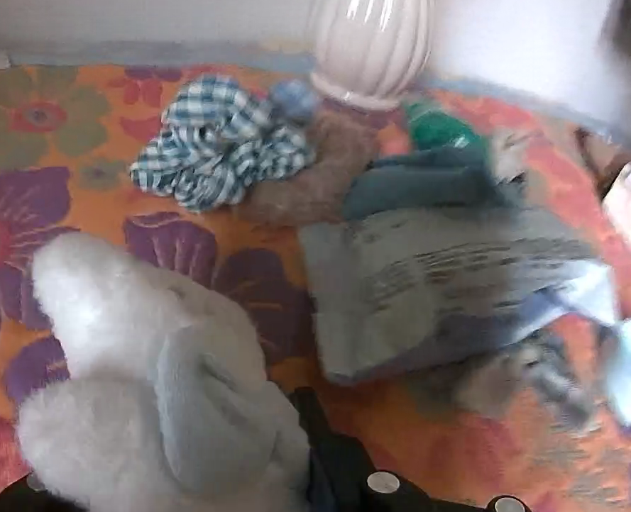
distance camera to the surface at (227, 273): 0.165 metres
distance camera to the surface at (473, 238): 0.141 metres
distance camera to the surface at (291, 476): 0.085 metres
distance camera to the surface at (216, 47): 0.319 metres
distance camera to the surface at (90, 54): 0.263 metres
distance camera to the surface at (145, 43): 0.303 metres
